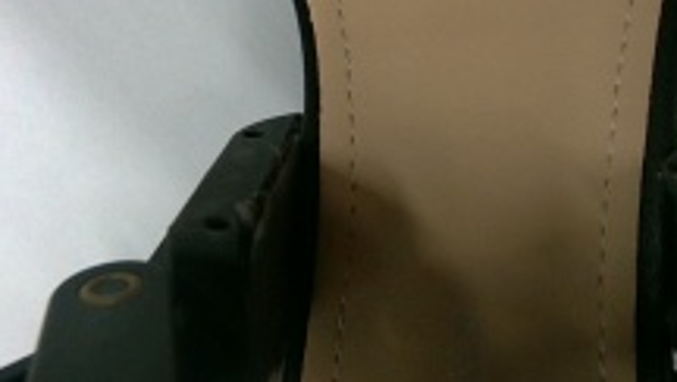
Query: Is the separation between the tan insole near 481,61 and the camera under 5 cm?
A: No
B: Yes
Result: A: No
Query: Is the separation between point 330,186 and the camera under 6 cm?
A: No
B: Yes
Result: A: No
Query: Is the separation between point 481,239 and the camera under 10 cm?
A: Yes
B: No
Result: A: Yes
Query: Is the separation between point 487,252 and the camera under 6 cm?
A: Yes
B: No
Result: B: No
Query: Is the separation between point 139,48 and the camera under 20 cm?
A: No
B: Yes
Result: B: Yes
